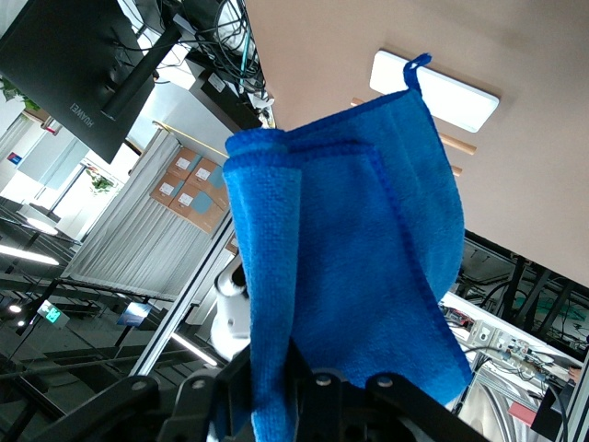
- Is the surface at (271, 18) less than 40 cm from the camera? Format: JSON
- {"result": false}
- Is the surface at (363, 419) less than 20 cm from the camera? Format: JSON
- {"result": true}
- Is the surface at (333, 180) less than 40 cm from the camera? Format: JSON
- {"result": true}
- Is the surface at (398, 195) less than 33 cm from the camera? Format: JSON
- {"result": true}
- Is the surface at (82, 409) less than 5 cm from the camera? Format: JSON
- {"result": false}
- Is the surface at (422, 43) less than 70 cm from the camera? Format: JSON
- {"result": true}
